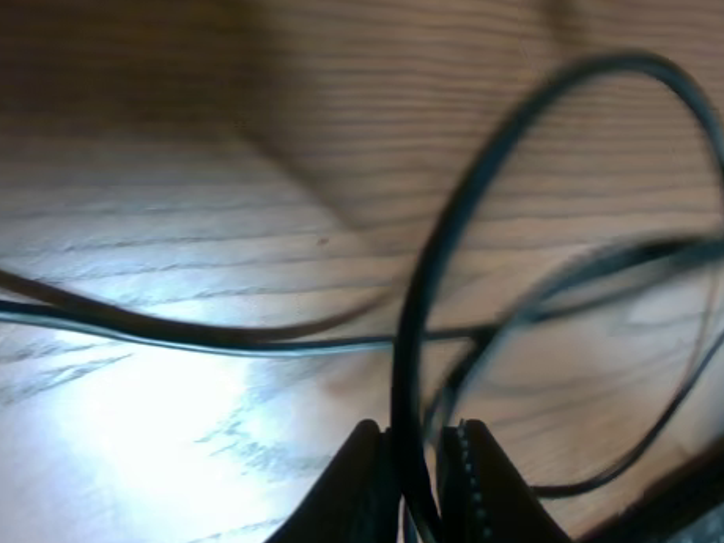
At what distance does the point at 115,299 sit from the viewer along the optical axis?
5.36 inches

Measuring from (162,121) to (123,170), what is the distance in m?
0.015

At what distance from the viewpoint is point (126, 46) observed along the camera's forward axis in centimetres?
11.8

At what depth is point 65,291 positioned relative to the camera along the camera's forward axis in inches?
5.14

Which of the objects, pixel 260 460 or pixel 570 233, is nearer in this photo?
pixel 260 460

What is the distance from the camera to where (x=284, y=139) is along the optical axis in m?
0.140

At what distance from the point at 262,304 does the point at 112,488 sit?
0.067 metres

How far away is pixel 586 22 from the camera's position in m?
0.172

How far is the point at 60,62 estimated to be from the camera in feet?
0.374

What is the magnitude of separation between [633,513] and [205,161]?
0.353 meters

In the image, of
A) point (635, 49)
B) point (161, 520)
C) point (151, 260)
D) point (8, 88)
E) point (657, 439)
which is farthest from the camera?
point (657, 439)

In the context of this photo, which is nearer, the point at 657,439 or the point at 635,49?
the point at 635,49

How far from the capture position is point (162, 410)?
15.2 cm

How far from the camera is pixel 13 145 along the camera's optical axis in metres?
0.116

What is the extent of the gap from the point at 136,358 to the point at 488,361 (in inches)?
5.17

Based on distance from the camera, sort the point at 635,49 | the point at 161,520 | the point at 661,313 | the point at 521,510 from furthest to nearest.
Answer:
the point at 661,313 > the point at 635,49 > the point at 161,520 > the point at 521,510

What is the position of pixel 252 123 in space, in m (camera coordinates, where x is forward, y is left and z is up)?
(0.135, 0.028, 0.038)

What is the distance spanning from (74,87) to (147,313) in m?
0.057

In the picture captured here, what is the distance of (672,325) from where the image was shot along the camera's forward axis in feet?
0.893

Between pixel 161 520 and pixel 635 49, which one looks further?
pixel 635 49

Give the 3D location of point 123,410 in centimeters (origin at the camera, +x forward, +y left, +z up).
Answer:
(14.7, 6.4, -3.8)

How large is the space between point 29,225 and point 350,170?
79mm

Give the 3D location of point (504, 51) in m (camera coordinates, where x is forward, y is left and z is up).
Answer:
(0.161, -0.046, 0.072)
